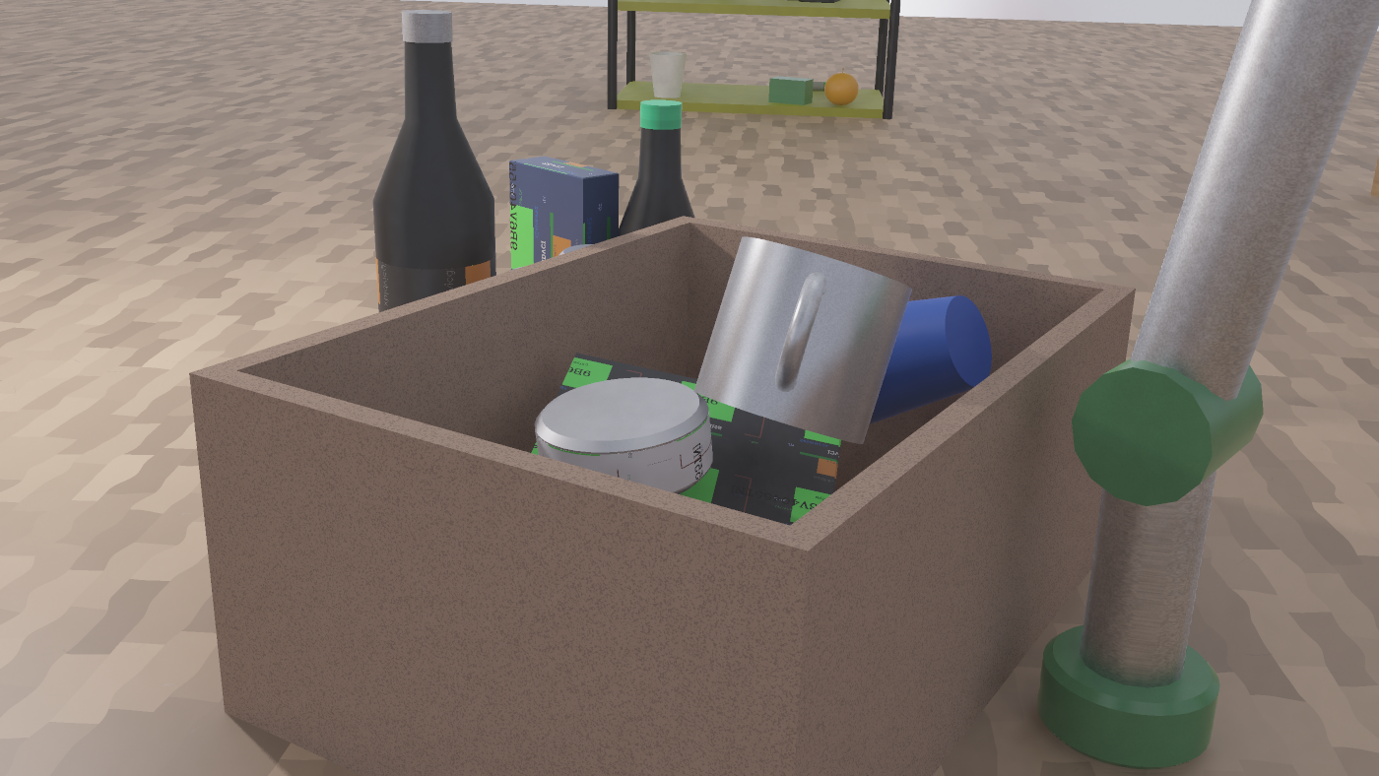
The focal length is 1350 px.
Depth of the can at 630,431 from the viewer? (Unit: cm) Digits only.
Answer:
63.0
Depth of the surface at 1272,190 from the viewer? (Unit: cm) Digits only.
Answer:
52.8
Depth of the surface at 528,191 from the viewer? (Unit: cm) Digits only.
Answer:
103.9
